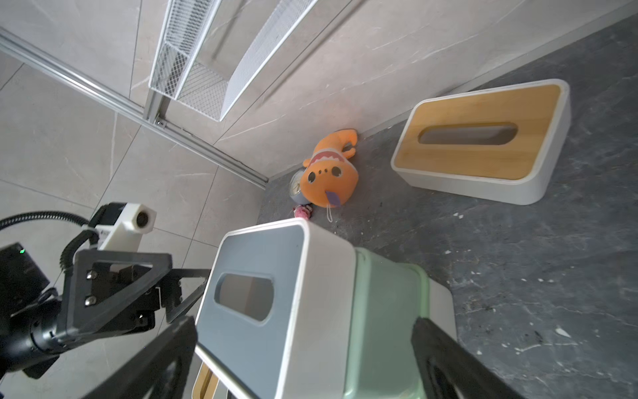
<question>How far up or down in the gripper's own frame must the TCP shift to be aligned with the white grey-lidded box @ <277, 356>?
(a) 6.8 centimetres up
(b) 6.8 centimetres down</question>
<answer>(b)</answer>
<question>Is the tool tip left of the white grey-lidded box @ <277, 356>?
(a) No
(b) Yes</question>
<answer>(a)</answer>
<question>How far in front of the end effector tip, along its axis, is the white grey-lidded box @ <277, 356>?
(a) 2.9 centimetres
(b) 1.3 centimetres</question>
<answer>(a)</answer>
